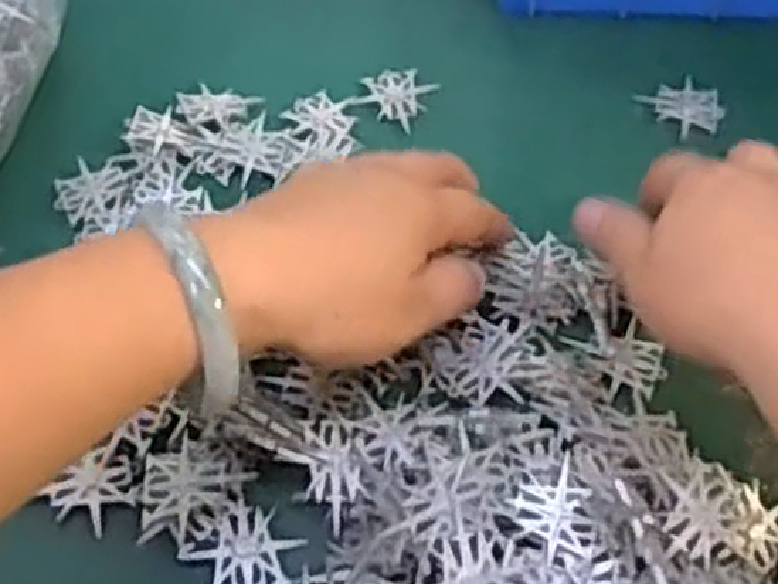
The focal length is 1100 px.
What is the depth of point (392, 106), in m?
0.524
